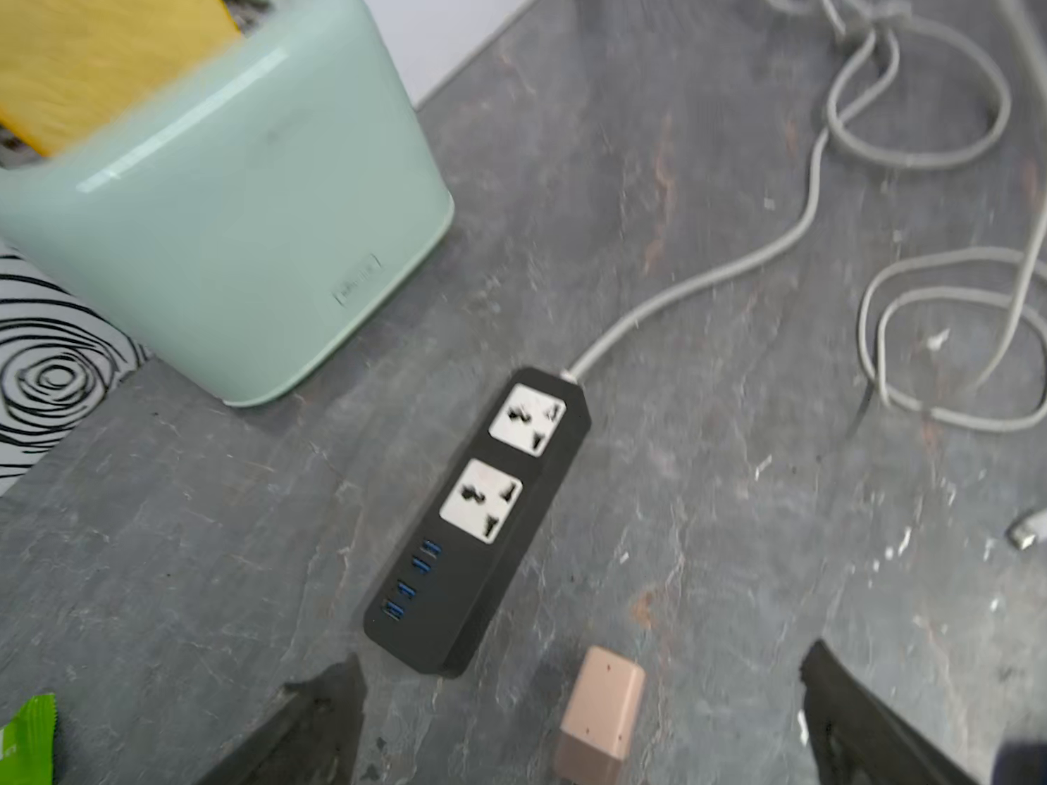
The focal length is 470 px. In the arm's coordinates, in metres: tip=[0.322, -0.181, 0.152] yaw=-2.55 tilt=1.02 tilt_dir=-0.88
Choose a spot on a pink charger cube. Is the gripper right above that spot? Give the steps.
Pink charger cube: at (601, 719)
Going straight down, the gripper lands at: (623, 699)
Offset right in the image ≈ -0.009 m
Offset up in the image ≈ -0.006 m
Image right, in the arm's axes = (cos(yaw), sin(yaw)) = (cos(-2.55), sin(-2.55)) = (-0.830, -0.558)
Image up, in the arm's axes = (-sin(yaw), cos(yaw)) = (0.558, -0.830)
Move = offset right × image right + offset up × image up = -0.009 × (-0.830, -0.558) + (-0.006) × (0.558, -0.830) = (0.004, 0.010) m
Goal = tip + move = (0.322, -0.181) + (0.004, 0.010) = (0.326, -0.171) m
Distance to move = √(0.004² + 0.010²) = 0.011 m
Lined up (within 0.02 m)? 0.011 < 0.02, so yes
